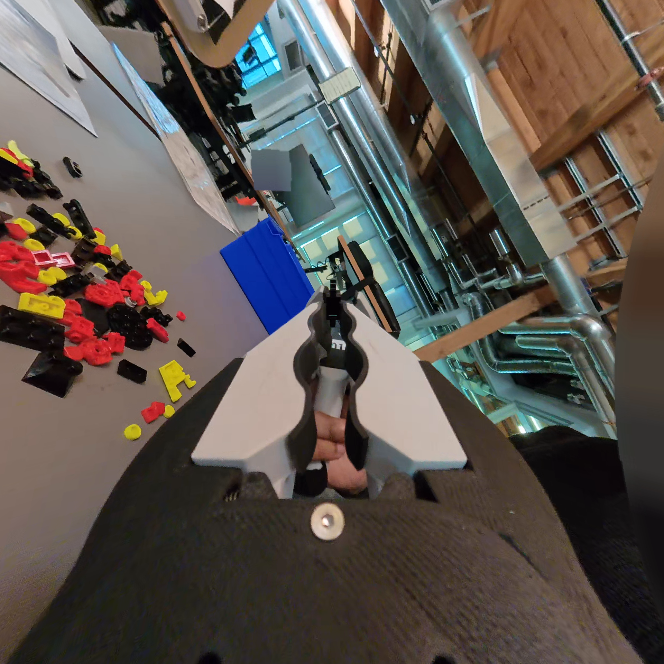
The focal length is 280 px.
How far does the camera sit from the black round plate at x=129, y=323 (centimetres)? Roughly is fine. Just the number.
18

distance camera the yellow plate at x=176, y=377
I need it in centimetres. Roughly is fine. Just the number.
20

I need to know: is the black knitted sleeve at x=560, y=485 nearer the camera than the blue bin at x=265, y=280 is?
yes

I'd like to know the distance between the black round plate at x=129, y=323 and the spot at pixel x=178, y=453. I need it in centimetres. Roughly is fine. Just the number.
16

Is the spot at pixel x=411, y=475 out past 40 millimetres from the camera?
yes

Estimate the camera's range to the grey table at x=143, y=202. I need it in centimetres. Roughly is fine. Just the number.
29

